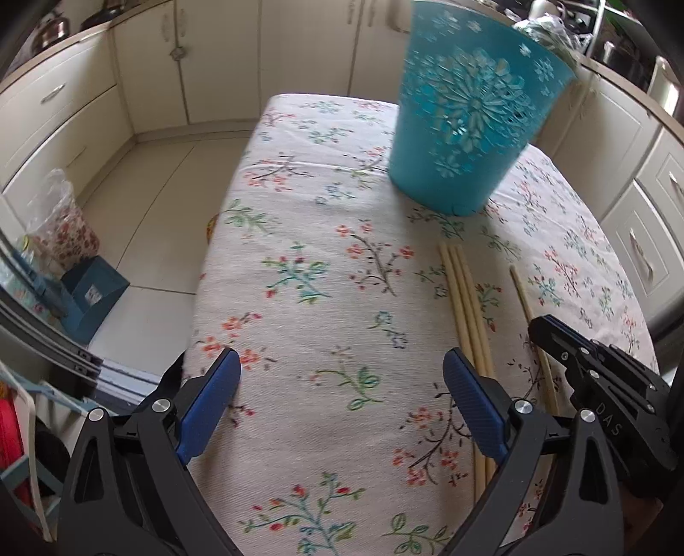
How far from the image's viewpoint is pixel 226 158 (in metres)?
0.91

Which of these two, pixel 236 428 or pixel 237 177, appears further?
pixel 237 177

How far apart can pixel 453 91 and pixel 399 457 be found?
206mm

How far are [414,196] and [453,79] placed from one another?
0.348 ft

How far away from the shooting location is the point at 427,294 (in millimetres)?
159

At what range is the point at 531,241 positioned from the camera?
207mm

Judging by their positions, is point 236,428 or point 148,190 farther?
point 148,190

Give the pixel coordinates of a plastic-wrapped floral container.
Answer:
(63, 227)

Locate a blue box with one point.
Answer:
[93,291]

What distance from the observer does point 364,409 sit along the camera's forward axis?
0.379ft

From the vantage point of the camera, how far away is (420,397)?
121 millimetres

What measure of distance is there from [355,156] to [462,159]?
109mm

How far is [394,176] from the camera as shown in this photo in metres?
0.21

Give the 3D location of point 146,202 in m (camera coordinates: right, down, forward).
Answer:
(-0.712, -0.277, 0.753)

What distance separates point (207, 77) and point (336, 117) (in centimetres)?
98.4

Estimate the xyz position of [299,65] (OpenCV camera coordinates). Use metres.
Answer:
(-0.157, -0.833, 0.776)

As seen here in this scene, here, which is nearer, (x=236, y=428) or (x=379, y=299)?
(x=236, y=428)

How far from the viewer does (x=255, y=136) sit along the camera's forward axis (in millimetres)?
237

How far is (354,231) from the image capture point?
17.9 cm
